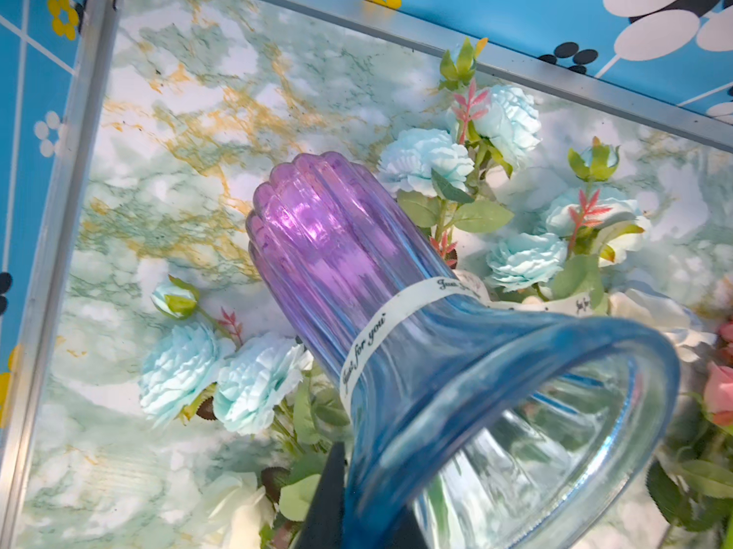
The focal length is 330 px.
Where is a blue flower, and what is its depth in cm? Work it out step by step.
Position in the image: (261, 374)
Edge pixels: (229, 362), (282, 399)
Apparent span = sqrt((282 - 229)**2 + (399 - 362)**2) = 65 px
Physical span ~ 4.5 cm
Distance from the camera = focal length * physical span / apparent span = 330 * 4.5 / 65 = 22.8 cm
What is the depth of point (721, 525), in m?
0.352
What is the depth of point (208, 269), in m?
0.273
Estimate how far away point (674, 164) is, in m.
0.341
